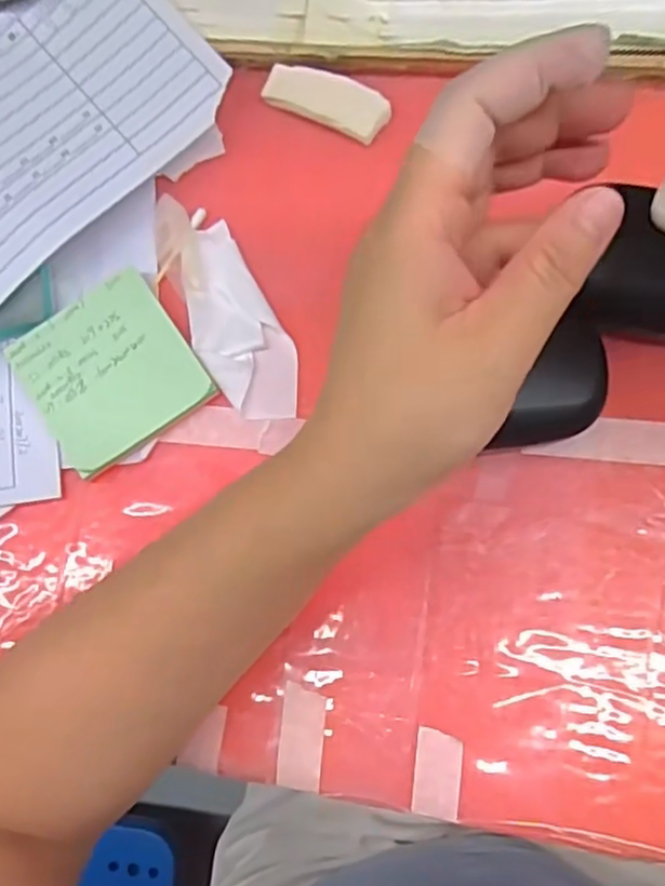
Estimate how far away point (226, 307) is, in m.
0.34
